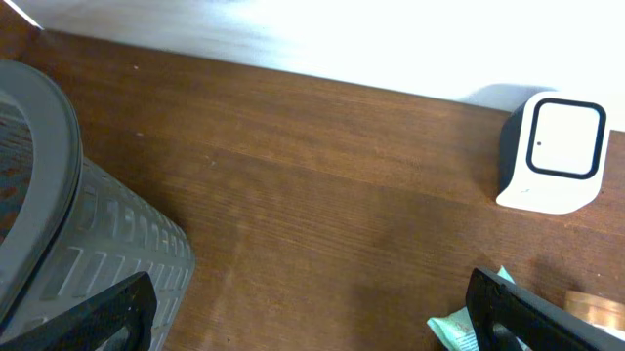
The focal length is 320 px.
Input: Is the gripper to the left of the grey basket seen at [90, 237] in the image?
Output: no
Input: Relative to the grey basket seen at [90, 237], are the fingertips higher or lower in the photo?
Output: lower
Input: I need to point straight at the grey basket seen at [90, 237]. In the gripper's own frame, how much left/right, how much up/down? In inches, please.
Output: left: 5.1 in, then down: 1.6 in
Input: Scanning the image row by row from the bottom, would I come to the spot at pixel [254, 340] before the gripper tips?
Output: yes
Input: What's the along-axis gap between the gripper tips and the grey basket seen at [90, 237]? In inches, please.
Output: 3.1 in
